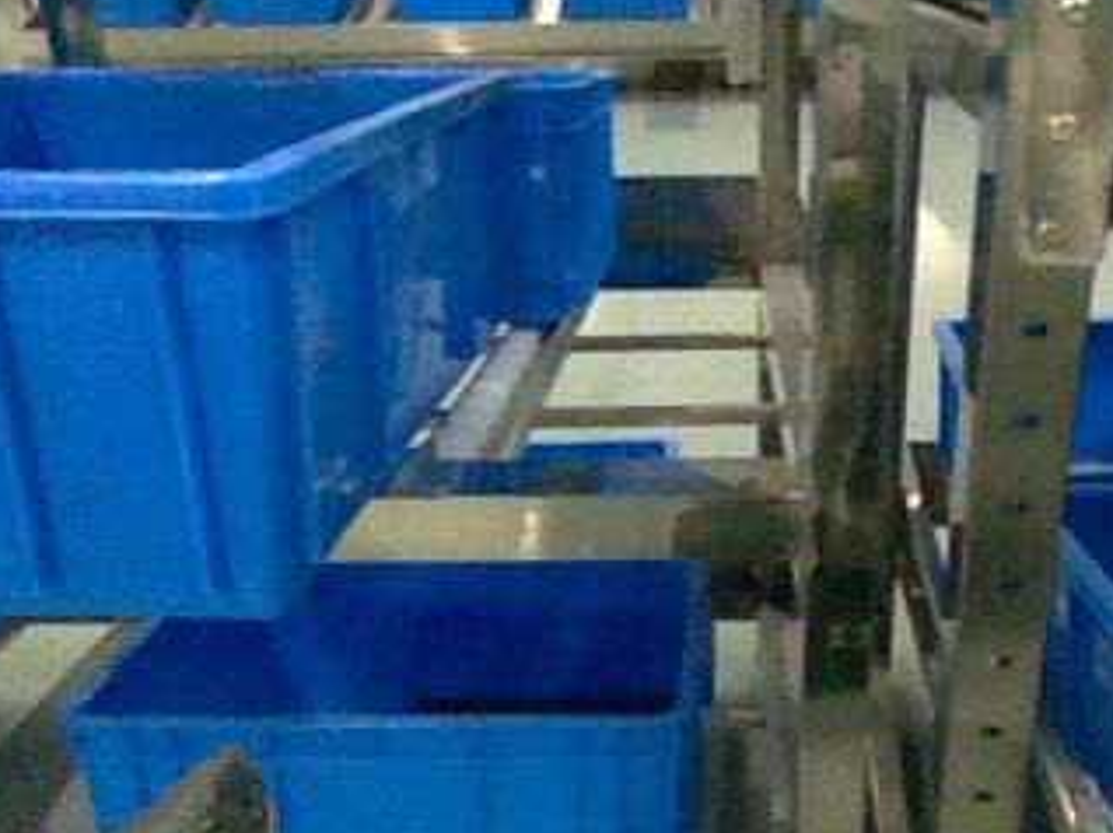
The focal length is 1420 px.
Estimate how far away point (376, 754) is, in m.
0.938
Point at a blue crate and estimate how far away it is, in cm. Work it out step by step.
Position in the image: (474, 736)
Opposite edges: (75, 751), (698, 744)
Size in the image = √((698 - 75)² + (751 - 744)²) = 623 px
True size ≈ 41.3 cm
Depth = focal length · true size / size in the image = 1420 · 41.3 / 623 = 94.1 cm
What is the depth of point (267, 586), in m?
0.539
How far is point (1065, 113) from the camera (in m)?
0.628
